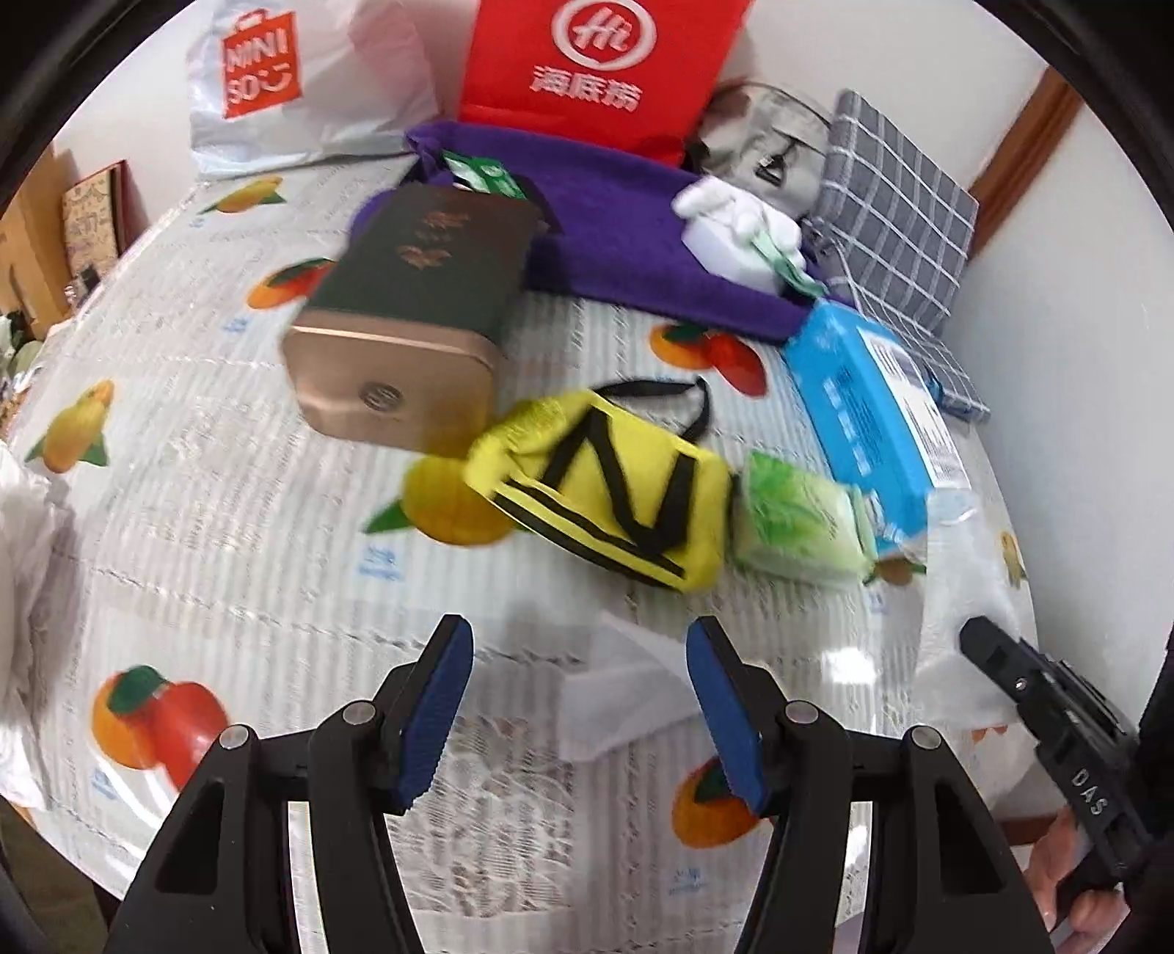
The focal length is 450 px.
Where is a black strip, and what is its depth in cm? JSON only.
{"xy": [544, 498], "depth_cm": 16.3}
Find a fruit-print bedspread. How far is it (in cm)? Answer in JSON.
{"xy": [246, 564], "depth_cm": 13.7}
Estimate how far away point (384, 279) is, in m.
0.14
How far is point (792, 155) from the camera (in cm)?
31.7
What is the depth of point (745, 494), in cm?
19.0
